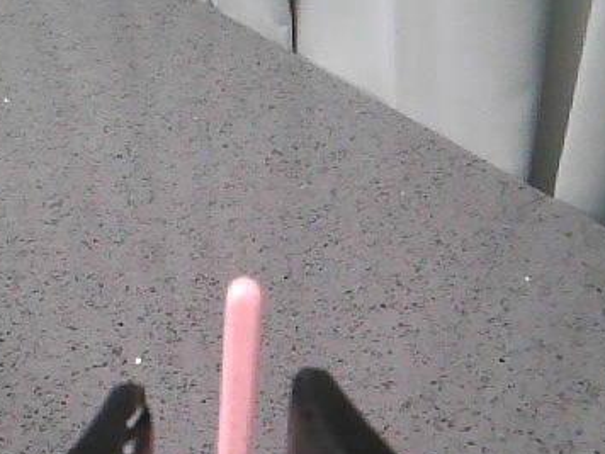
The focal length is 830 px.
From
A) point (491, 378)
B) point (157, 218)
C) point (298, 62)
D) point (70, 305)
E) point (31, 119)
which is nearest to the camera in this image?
point (491, 378)

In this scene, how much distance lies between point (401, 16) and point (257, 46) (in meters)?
0.140

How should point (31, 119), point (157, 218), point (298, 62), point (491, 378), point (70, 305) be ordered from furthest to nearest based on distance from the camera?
point (298, 62) > point (31, 119) > point (157, 218) > point (70, 305) > point (491, 378)

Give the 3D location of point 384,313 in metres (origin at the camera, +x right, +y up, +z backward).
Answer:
(0.041, -0.044, -0.431)

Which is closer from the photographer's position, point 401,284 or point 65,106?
point 401,284

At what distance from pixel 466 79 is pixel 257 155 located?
0.131 metres

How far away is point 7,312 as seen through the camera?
428 mm

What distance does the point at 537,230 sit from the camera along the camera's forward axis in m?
0.474

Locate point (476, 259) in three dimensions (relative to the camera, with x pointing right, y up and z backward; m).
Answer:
(0.092, -0.017, -0.458)

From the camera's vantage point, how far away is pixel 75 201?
491mm

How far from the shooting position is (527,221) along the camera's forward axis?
478 millimetres

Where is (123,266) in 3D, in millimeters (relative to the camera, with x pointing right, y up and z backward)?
(-98, -22, -453)

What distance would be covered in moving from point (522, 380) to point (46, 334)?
232 mm

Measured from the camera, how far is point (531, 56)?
0.467 metres

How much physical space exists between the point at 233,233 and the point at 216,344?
7.9cm

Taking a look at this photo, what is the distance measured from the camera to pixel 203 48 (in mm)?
613

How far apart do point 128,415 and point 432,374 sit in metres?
0.320

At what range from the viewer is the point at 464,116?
51.2 cm

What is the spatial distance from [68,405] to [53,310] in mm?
62

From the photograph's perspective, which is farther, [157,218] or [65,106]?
[65,106]

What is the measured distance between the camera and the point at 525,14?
1.485 feet

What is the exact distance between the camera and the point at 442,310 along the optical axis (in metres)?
0.433

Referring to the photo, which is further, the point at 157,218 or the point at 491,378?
the point at 157,218
